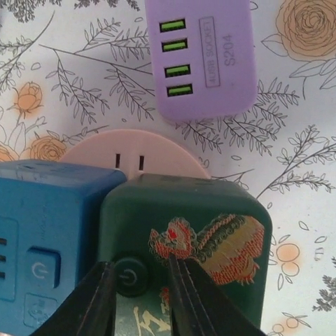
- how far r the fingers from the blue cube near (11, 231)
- 5.0 cm
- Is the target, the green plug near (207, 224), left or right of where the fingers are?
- right
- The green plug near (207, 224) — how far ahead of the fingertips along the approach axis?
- 0.6 cm
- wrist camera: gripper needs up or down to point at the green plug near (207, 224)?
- up
